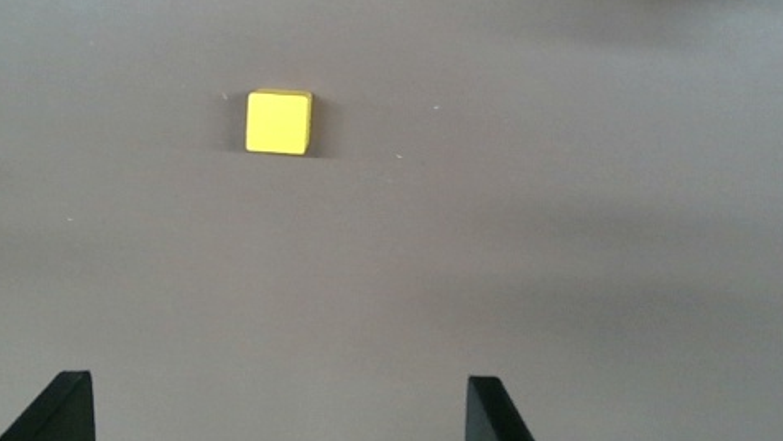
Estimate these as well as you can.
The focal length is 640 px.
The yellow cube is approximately 52 mm in width.
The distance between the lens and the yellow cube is 533 mm.
